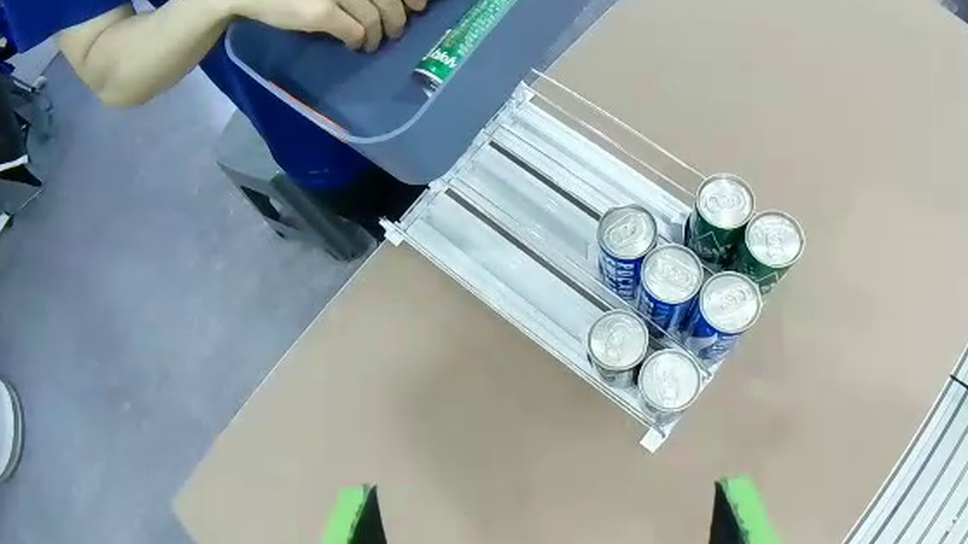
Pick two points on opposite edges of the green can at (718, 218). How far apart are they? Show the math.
Physical span ~ 4.7 cm
Opposite edges: (694, 207), (744, 230)
Apparent span = sqrt((744 - 694)**2 + (230 - 207)**2) = 55 px
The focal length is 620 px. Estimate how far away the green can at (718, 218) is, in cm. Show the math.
Depth = focal length * physical span / apparent span = 620 * 4.7 / 55 = 53.0 cm
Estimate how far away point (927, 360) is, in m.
0.594
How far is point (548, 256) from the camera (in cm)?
66.6
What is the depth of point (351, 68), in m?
0.452
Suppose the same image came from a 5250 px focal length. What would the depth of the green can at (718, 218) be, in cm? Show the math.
Depth = focal length * physical span / apparent span = 5250 * 4.7 / 55 = 448.6 cm
